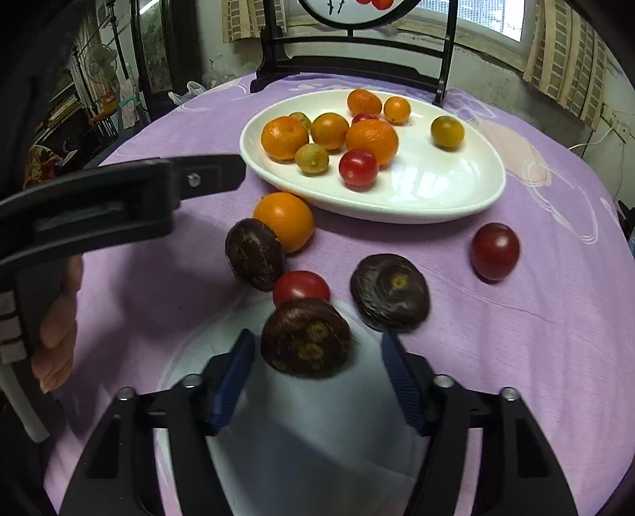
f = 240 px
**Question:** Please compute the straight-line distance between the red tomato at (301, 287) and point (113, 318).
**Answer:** 6.1 inches.

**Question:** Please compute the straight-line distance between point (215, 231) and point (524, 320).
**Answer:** 9.4 inches.

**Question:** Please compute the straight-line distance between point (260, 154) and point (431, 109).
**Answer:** 8.9 inches.

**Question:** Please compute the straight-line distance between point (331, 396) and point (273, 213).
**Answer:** 4.2 inches.

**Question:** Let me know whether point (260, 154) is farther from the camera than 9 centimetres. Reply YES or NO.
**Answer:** YES.

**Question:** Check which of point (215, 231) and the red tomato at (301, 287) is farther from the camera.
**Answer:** Point (215, 231).

